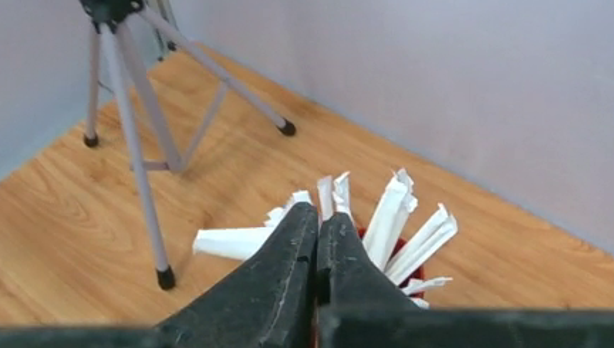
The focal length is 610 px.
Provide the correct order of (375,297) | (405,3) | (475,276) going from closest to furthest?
(375,297) < (405,3) < (475,276)

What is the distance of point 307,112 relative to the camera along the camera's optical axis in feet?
2.932

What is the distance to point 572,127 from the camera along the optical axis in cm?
61.3

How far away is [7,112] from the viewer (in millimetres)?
908

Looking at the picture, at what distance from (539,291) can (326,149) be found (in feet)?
1.092

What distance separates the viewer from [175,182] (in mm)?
837

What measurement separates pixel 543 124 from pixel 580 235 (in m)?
0.166

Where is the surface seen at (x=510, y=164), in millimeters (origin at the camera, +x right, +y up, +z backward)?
(244, 12, -714)

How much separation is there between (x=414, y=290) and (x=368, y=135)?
0.385 m

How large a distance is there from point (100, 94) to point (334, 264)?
0.936 meters

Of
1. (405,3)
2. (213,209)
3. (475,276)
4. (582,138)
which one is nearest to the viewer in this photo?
(582,138)

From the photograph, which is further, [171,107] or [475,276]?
[171,107]

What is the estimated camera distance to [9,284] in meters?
0.765

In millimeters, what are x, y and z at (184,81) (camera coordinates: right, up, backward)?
(-191, 146, -965)

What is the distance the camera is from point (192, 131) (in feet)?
2.932

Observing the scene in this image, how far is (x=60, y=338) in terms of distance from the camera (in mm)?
36

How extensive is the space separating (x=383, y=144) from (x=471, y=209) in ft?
0.513

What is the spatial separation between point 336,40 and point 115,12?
0.284m

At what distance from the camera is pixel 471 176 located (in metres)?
0.778

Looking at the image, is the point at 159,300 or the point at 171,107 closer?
the point at 159,300

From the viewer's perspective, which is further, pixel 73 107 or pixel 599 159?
pixel 73 107

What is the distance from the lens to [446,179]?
788 mm

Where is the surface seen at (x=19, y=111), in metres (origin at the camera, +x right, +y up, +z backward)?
(-0.421, 0.093, -0.917)
